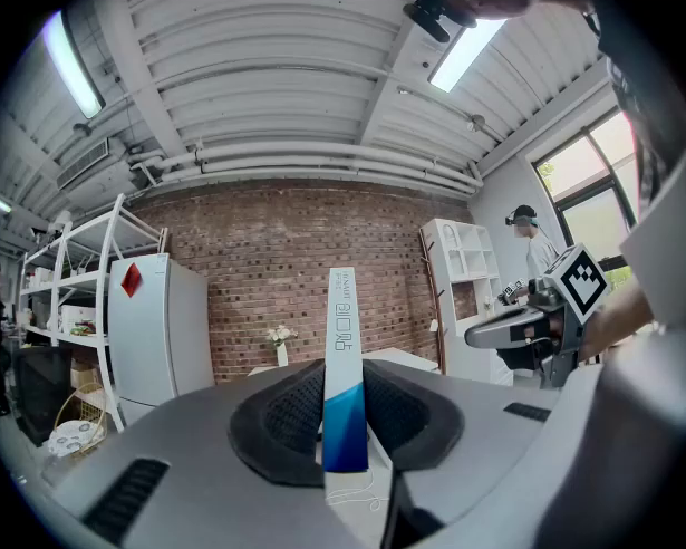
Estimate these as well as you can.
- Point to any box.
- [341, 371]
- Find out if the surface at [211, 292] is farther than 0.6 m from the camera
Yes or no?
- yes
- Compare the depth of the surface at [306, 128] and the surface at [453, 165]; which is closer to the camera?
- the surface at [306, 128]
